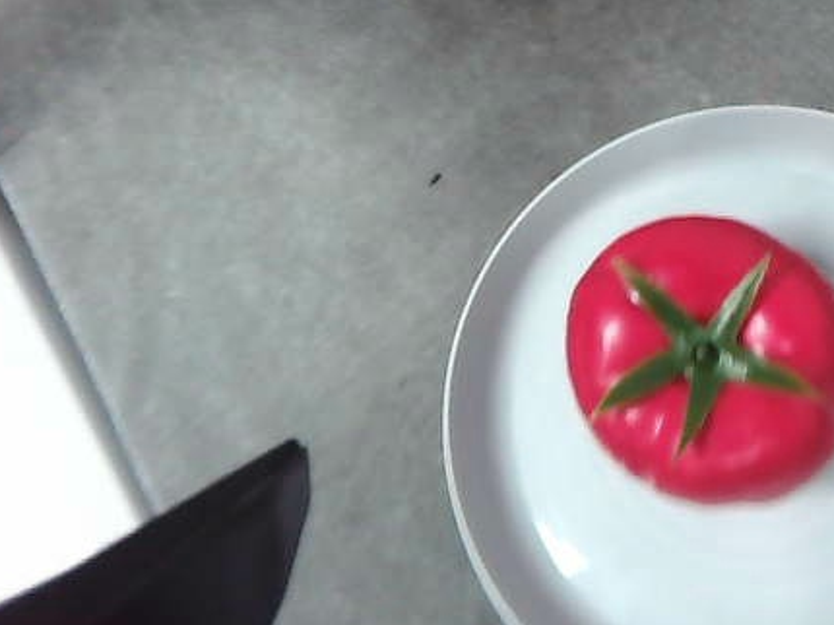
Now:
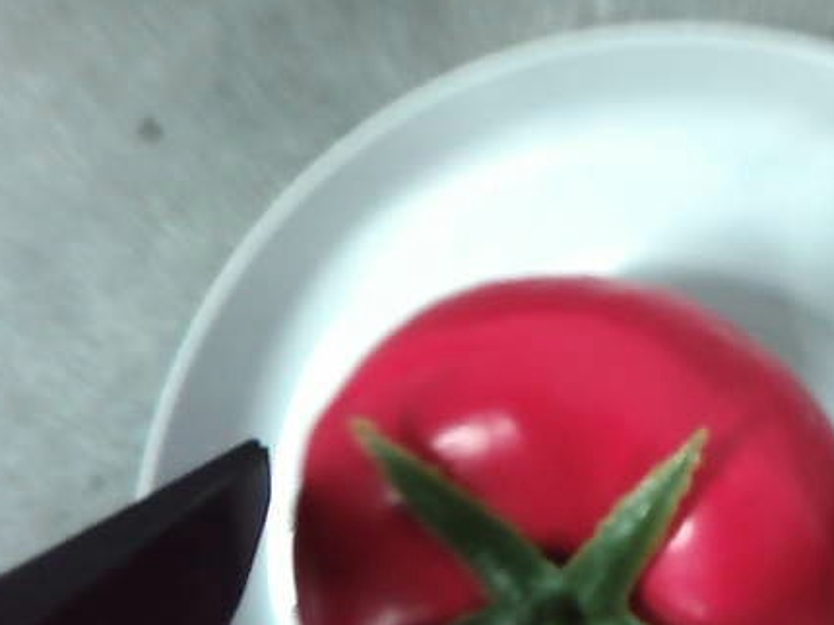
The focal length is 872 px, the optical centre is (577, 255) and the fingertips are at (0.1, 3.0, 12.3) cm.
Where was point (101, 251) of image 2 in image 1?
[406, 248]
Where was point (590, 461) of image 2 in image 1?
[715, 282]
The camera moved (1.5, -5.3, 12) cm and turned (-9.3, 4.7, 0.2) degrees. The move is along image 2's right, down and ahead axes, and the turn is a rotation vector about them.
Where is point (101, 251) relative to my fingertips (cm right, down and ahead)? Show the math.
In image 1: (406, 248)
Lens distortion: small
Corrected for the turn = (406, 248) rotated by (9.3, -4.7, -0.2) degrees = (327, 104)
Shift in x = 327 − 101 = 226 px
Pixels from centre = 327 − 577 = -250 px
Depth = (focal length × move right − pixels from centre × move ahead) / shift = (872 × 1.5 − (-250) × 12) / 226 = (1308 − (-3000)) / 226 = 4308 / 226 = 19.1 cm
Right of the camera = (x − centre x) × depth / focal length = (101 − 577) × 19.1 / 872 = -10.4 cm
Down from the camera = (y − centre y) × depth / focal length = (251 − 255) × 19.1 / 872 = -0.1 cm
Offset = (right, down, depth) − fingertips = (-10.4, -0.1, 19.1) − (0.1, 3.0, 12.3) = (-10.5, -3.1, 6.8) cm
Is that point where the fingertips would close? no
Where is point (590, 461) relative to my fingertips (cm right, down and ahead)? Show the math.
In image 1: (715, 282)
Lens distortion: small
Corrected for the turn = (715, 282) rotated by (9.3, -4.7, -0.2) degrees = (643, 140)
Shift in y = 140 − 461 = -321 px
Pixels from centre = 140 − 255 = -115 px
Depth = (focal length × move down − pixels from centre × move ahead) / shift = (872 × (-5.3) − (-115) × 12) / (-321) = (-4621.6 − (-1380)) / (-321) = -3241.6 / (-321) = 10.1 cm
Right of the camera = (x − centre x) × depth / focal length = (590 − 577) × 10.1 / 872 = 0.2 cm
Down from the camera = (y − centre y) × depth / focal length = (461 − 255) × 10.1 / 872 = 2.4 cm
Offset = (right, down, depth) − fingertips = (0.2, 2.4, 10.1) − (0.1, 3.0, 12.3) = (0.1, -0.6, -2.2) cm
Is that point where the fingertips would close? maybe
